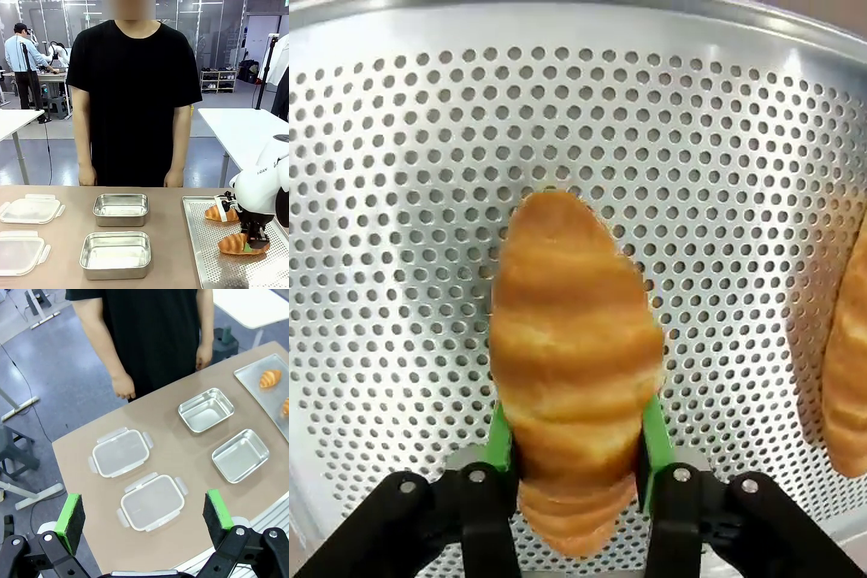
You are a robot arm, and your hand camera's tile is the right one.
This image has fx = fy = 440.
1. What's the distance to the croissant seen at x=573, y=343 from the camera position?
Looks like 4.6 in.
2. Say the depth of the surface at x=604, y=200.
It's about 6.0 in away.
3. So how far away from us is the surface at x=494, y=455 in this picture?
Around 4.3 in.
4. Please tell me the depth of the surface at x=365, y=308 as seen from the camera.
Its depth is about 6.0 in.
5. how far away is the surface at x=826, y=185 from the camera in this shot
Estimated at 6.4 in.
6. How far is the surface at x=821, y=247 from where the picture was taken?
About 6.7 in from the camera.
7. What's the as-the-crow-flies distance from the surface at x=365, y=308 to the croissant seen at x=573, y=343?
That's roughly 3.5 in.
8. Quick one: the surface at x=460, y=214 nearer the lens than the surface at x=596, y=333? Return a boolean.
false
